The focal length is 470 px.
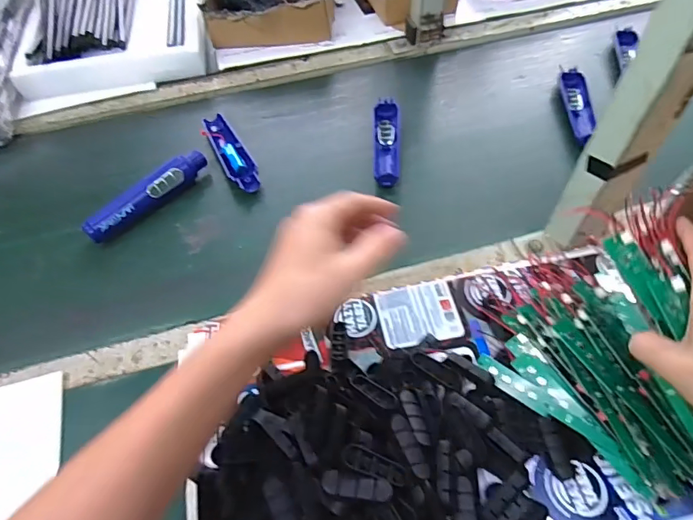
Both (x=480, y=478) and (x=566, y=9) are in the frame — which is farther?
(x=566, y=9)

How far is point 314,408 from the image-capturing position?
0.37 meters

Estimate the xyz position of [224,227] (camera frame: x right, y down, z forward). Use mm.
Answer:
(-156, -41, 590)

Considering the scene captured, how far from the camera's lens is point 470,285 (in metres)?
0.50

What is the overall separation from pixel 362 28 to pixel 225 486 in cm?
75.5

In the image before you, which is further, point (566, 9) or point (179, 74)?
point (566, 9)

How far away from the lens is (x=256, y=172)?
623 mm

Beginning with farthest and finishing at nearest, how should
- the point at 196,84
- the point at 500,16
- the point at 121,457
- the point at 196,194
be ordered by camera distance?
1. the point at 500,16
2. the point at 196,84
3. the point at 196,194
4. the point at 121,457

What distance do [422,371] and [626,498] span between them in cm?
18.7

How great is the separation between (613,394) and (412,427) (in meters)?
0.17

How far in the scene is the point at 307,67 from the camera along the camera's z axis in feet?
2.54

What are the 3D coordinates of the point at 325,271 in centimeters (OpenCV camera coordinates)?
(-1.4, 0.7, 30.5)

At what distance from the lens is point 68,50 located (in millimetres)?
748

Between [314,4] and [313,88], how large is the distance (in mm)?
136

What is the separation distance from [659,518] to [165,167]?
0.62m

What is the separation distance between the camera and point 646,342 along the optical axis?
339 mm

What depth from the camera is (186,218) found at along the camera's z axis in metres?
0.59

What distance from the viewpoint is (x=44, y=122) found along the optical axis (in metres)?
0.71

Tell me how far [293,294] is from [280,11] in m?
0.63

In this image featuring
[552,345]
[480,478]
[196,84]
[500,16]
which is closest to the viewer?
[480,478]

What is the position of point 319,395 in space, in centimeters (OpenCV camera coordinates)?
(-2.2, 10.9, 37.3)

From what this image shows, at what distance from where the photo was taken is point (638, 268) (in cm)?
35.0

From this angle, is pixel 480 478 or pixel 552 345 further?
pixel 552 345
